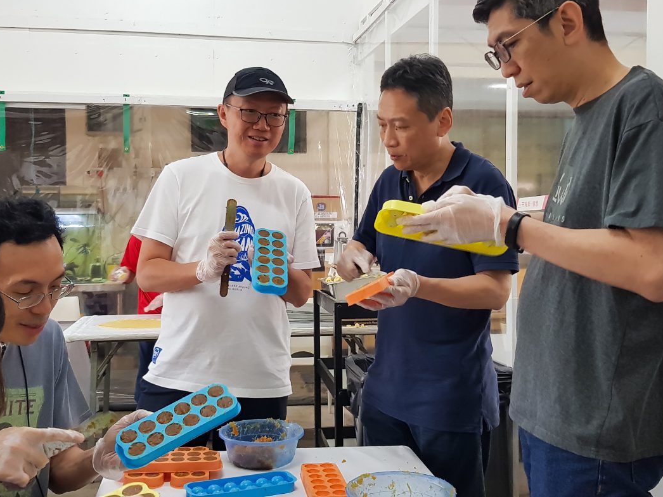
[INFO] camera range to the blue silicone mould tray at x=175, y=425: 1.22 meters
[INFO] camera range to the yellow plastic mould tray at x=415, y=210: 1.24 meters
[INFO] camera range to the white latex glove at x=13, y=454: 1.11 meters
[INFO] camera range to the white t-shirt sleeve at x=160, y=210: 1.76 meters
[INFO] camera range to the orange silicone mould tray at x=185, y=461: 1.34 meters
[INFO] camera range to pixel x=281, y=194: 1.83 meters
